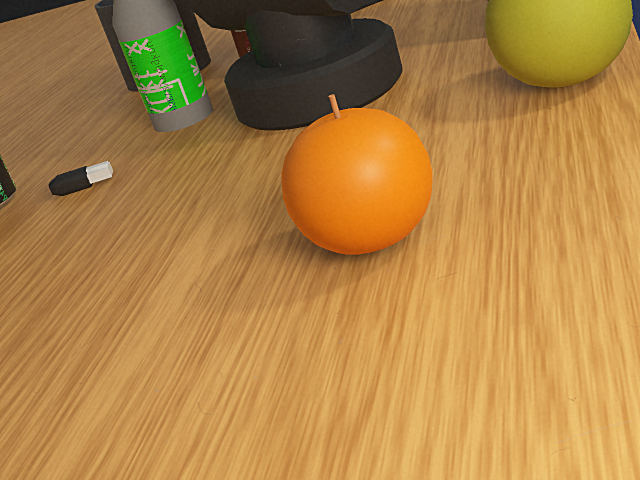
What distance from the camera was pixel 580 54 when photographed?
453mm

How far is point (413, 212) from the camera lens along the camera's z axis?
0.361 meters

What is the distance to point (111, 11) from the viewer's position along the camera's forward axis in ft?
2.377

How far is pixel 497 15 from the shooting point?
0.467m

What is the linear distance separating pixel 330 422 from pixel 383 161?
0.113 m

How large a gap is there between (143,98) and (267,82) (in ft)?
0.413

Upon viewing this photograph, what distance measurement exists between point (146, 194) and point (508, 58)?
9.06 inches

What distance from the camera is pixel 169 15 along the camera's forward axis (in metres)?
0.601

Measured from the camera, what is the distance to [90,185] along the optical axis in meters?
0.569

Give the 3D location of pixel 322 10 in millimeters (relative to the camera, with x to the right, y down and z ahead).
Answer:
(2, -142, 530)

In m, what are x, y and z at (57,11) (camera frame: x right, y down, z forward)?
(-0.414, -0.360, 1.354)

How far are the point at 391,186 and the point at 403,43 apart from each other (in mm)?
335

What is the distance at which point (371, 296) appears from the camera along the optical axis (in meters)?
0.353

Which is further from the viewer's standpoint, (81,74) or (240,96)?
(81,74)

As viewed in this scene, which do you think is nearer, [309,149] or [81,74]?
[309,149]

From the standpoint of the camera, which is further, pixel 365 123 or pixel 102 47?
pixel 102 47

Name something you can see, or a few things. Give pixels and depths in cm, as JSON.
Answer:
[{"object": "plug", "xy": [79, 179], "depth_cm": 56.5}]

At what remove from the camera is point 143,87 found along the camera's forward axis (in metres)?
0.619
